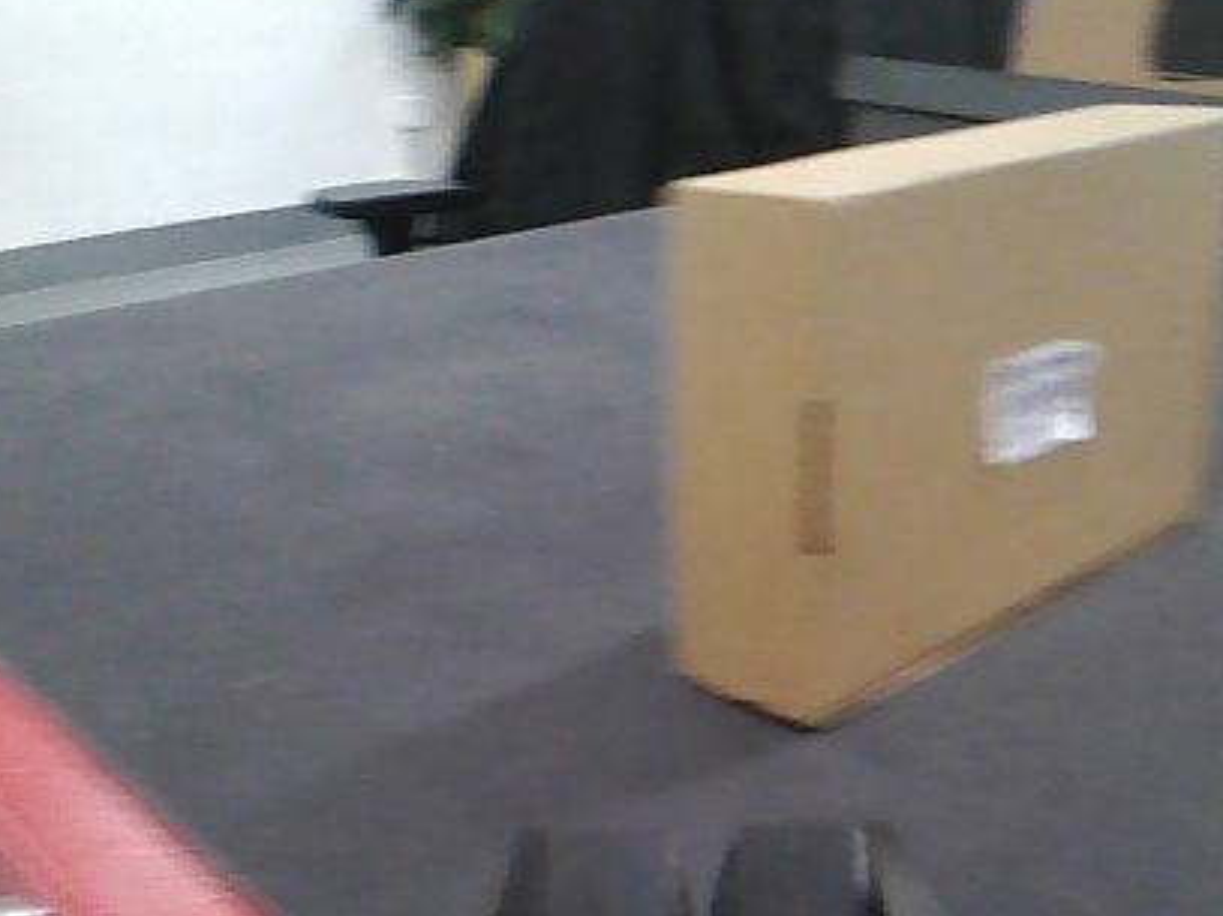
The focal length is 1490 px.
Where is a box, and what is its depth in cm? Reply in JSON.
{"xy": [948, 340], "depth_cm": 44.1}
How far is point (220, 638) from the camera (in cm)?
50.9
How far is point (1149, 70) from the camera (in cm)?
119.9
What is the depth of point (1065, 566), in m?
0.533
